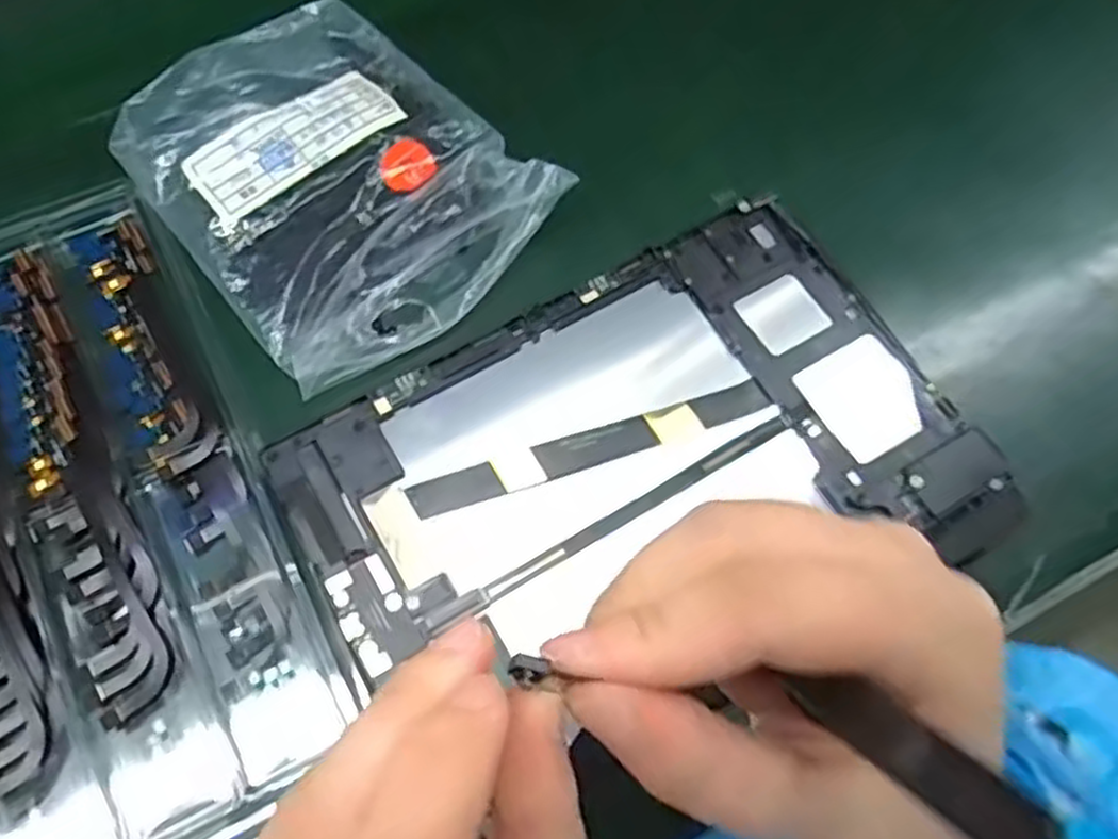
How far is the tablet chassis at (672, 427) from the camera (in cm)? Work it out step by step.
Edge pixels: (341, 641), (911, 355)
True span ≈ 23.5 cm
Span in pixels = √((911 - 341)² + (641 - 355)²) = 638 px
Focal length ≈ 830 px
Depth = focal length × true span / span in pixels = 830 × 23.5 / 638 = 30.6 cm
